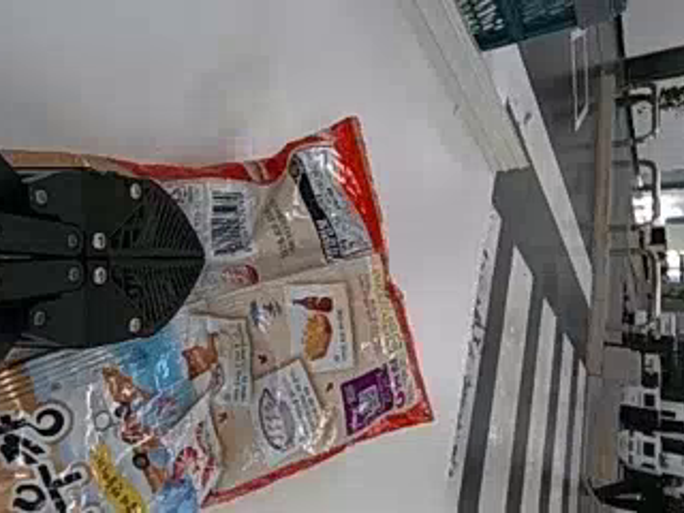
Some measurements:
1. Distance from camera to the spot at (291,116): does it exceed 10 cm? Yes or no?
Yes.
2. quick q: the spot at (302,22) farther from cam than the spot at (223,127)? Yes or no?
Yes.
3. What is the distance between the camera and the spot at (456,135) in centimeters?
48.1 cm.
4. The spot at (420,137) closer than the spot at (360,58)? Yes or no?
No.
5. Estimate the real-world distance between the spot at (420,137) and the spot at (223,127). Answer in centimeters.
22.3 cm.
6. How far is the spot at (266,75) from me, looking through this camera in centimeters?
26.8 cm.
